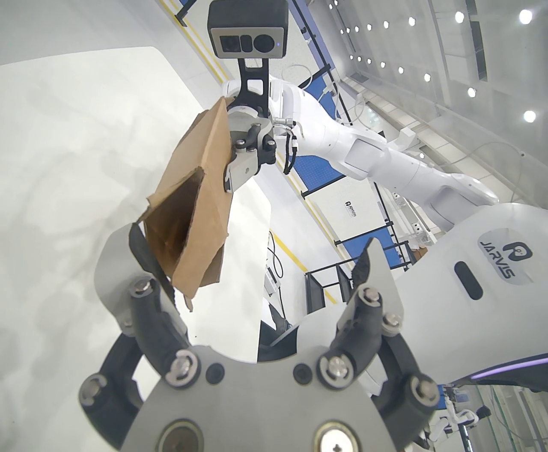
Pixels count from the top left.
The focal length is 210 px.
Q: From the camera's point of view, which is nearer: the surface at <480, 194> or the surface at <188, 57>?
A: surface at <480, 194>
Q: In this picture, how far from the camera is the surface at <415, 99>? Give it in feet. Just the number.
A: 15.5
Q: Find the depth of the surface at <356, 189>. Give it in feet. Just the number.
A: 11.3
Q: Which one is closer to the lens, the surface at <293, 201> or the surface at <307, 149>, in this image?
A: surface at <307, 149>
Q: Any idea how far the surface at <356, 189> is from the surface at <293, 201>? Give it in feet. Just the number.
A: 3.9
